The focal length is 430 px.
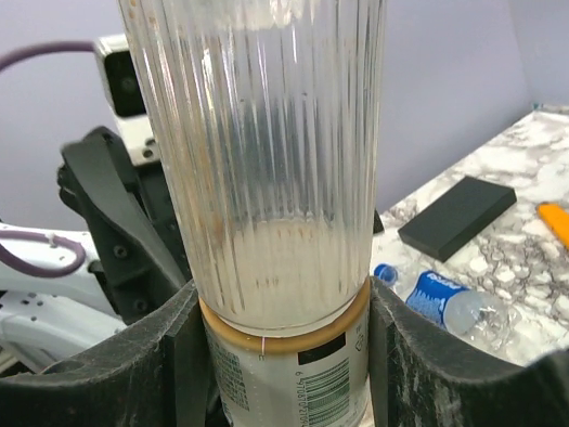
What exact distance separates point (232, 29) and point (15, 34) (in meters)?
0.66

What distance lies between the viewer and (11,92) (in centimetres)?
60.5

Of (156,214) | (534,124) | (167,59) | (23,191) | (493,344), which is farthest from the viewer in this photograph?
(534,124)

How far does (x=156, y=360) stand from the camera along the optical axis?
0.09m

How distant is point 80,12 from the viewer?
1.975 feet

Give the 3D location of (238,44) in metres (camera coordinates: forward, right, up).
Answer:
(0.070, -0.007, 0.027)

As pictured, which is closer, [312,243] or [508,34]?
[312,243]

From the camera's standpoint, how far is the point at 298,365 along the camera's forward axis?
10.4 centimetres

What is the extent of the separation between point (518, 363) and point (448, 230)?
0.766ft

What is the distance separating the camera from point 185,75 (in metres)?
0.07

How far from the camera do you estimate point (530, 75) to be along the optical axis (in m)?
0.83

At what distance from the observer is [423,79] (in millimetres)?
779

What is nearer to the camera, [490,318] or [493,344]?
[493,344]

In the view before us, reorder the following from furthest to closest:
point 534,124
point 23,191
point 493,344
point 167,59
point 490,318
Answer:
1. point 534,124
2. point 23,191
3. point 490,318
4. point 493,344
5. point 167,59

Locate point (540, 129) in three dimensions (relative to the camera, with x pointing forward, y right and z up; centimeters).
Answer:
(75.0, 46.9, 15.4)

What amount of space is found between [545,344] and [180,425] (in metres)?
0.46

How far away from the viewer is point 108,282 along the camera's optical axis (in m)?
0.22

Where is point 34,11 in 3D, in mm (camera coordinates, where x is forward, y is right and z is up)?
(587, -329, 266)

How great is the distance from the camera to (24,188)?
64.3 centimetres

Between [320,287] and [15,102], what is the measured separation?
2.160ft

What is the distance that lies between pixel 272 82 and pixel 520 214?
0.64m

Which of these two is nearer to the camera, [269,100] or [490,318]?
[269,100]
